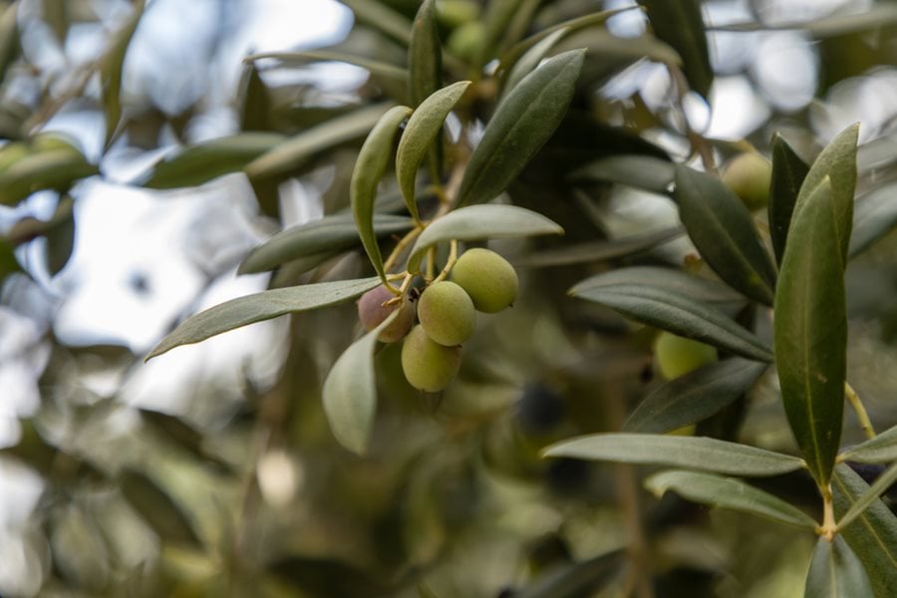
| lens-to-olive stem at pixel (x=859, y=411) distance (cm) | 38 |
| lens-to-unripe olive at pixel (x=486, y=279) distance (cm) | 37 |
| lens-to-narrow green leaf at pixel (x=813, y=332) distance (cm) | 34 |
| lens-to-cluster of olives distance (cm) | 36 |
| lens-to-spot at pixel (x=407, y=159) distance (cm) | 36 |
